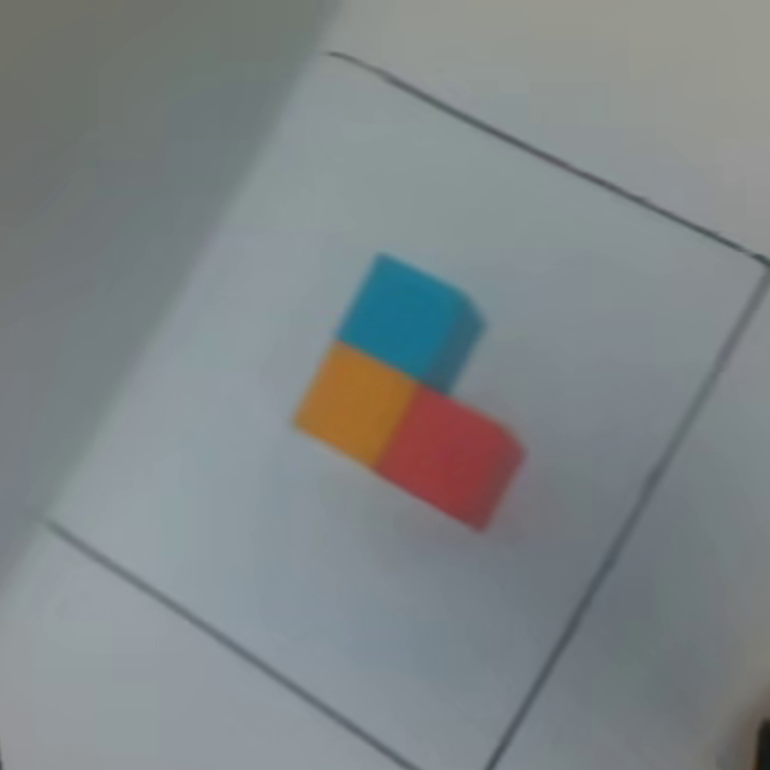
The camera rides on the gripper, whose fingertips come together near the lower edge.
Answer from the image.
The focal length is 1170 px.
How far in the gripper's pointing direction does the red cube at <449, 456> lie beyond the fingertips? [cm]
31 cm
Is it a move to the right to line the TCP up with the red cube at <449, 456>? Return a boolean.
true
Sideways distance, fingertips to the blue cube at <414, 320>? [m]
right 0.02 m
